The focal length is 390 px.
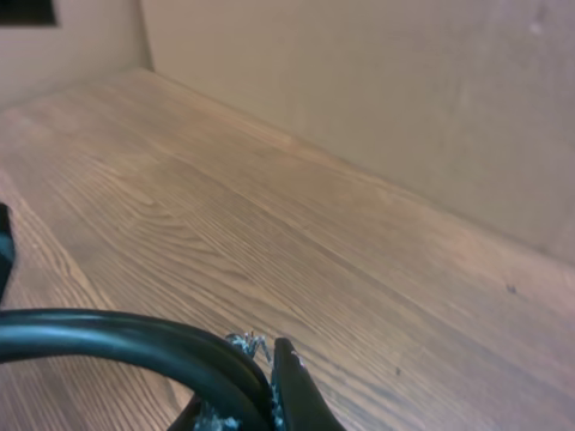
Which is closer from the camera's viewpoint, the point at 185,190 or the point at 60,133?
the point at 185,190

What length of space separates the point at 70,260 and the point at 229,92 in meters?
0.420

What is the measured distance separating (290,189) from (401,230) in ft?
0.511

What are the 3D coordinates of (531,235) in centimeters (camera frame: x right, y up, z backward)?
(27.6, -2.2, -45.1)

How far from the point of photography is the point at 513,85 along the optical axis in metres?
0.395

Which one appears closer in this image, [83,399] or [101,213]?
[83,399]

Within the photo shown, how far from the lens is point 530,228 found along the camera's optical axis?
1.472 ft

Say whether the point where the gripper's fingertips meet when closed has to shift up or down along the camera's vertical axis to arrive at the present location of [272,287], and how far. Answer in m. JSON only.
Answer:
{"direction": "down", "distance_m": 0.041}

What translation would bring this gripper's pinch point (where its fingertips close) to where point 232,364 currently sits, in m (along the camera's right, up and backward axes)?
(-0.005, 0.007, 0.024)

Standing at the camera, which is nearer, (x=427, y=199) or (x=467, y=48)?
(x=467, y=48)

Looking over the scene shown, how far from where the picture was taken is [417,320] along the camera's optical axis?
0.380 m

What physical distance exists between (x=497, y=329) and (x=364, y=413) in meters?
0.157

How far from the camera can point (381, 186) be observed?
21.42 inches

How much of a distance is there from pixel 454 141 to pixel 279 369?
45.0 centimetres

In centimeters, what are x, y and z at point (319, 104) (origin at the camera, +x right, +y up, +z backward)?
(4.6, 16.4, -57.7)

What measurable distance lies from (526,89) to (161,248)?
16.50 inches

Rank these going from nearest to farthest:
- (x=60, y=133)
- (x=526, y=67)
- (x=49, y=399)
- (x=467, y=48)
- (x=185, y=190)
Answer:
(x=49, y=399) → (x=526, y=67) → (x=467, y=48) → (x=185, y=190) → (x=60, y=133)

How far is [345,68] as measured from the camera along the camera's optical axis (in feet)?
1.699

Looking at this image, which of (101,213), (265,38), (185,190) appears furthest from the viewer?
(265,38)

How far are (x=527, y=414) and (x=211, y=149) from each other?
0.508 m

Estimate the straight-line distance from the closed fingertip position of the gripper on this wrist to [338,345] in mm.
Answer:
282

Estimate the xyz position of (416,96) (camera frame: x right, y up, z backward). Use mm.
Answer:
(153, 142, -469)

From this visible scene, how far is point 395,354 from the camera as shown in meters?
0.353

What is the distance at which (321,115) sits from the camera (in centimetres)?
58.3

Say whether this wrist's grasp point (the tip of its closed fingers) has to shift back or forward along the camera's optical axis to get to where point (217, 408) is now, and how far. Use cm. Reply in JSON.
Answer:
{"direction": "back", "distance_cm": 3.4}

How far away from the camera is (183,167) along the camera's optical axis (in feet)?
1.896

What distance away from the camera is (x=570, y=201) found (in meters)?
0.408
